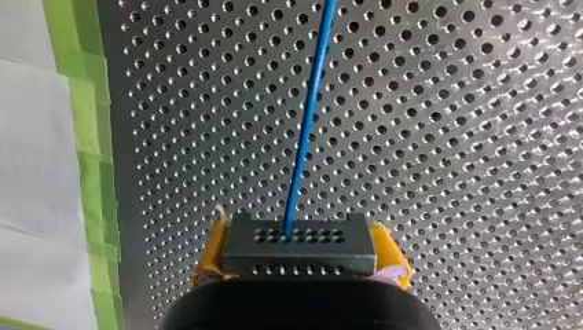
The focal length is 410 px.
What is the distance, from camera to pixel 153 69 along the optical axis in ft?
1.211

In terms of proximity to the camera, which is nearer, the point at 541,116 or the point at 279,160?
the point at 541,116

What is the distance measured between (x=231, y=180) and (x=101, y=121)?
14.0cm

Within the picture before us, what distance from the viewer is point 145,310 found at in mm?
560

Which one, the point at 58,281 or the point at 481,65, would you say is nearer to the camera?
the point at 481,65

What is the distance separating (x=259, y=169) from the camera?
15.98 inches

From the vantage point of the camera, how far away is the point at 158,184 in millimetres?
439

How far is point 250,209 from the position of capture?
17.10 inches

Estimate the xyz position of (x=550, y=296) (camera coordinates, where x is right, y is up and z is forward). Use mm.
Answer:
(262, -122, 422)

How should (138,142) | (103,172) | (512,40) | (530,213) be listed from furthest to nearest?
(103,172), (138,142), (530,213), (512,40)

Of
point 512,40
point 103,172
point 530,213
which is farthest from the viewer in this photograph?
point 103,172

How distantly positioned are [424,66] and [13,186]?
1.565ft

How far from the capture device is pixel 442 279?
0.437 metres

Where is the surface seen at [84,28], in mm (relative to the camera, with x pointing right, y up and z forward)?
(-181, 129, 361)

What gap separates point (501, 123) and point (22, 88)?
17.45 inches

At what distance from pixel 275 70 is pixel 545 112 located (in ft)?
0.715

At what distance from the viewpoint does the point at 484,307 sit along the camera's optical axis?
17.58 inches

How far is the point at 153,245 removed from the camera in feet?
1.607

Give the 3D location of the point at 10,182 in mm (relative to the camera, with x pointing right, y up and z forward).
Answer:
(-335, -7, 491)

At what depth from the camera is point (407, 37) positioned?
1.047ft

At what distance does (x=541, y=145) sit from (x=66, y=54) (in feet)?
1.377

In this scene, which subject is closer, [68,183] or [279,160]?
[279,160]

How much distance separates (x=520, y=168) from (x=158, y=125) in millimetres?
330
